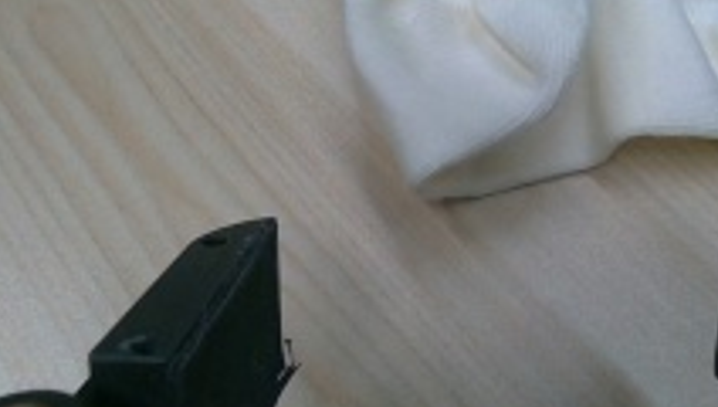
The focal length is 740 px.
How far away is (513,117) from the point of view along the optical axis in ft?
0.395

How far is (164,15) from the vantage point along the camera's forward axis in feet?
0.538

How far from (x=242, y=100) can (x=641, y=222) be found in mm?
82

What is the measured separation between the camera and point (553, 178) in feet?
0.455

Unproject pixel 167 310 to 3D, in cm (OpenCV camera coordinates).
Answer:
(-1.9, 1.1, 7.5)

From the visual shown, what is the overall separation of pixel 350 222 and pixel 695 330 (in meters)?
0.065

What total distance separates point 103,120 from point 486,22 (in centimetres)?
7.9

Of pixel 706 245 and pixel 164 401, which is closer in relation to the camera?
pixel 164 401

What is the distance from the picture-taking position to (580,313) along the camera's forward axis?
0.416 feet

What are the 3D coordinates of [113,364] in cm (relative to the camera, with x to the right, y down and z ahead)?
(-2.1, 1.4, 6.7)

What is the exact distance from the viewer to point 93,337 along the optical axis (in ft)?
0.436

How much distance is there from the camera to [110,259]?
140mm

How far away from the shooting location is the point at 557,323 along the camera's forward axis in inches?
4.97

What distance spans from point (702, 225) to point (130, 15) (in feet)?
0.413

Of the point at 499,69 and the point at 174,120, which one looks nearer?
the point at 499,69

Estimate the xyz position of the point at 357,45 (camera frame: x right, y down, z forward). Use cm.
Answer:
(0.0, -2.8, 13.1)

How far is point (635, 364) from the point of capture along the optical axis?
4.80 inches

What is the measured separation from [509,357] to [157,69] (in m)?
0.093

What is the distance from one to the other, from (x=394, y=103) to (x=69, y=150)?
6.8 cm

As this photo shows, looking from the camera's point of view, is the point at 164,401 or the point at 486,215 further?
the point at 486,215

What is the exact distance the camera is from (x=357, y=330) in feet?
0.424

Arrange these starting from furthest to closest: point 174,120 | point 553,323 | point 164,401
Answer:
point 174,120 → point 553,323 → point 164,401

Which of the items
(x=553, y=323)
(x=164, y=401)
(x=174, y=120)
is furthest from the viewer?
(x=174, y=120)
